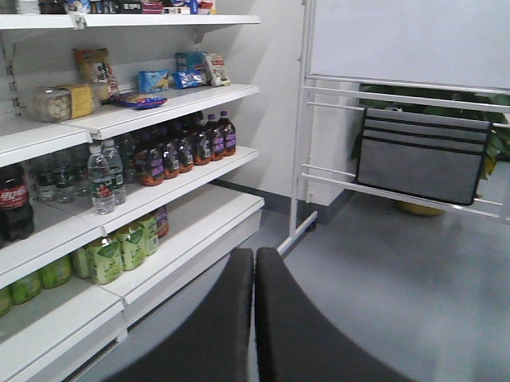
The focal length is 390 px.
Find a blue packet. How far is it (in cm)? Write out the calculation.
Pixel: (186, 79)
Edges: (174, 80), (204, 76)
Size in pixels = √((204 − 174)² + (80 − 76)²) = 30 px
Actual size ≈ 13.8 cm
Distance = focal length × actual size / size in pixels = 390 × 13.8 / 30 = 179.4 cm
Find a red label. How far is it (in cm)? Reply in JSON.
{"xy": [13, 198], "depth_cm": 105.6}
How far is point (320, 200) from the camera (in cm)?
187.2
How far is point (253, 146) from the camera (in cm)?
195.5
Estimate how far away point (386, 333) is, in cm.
126.5
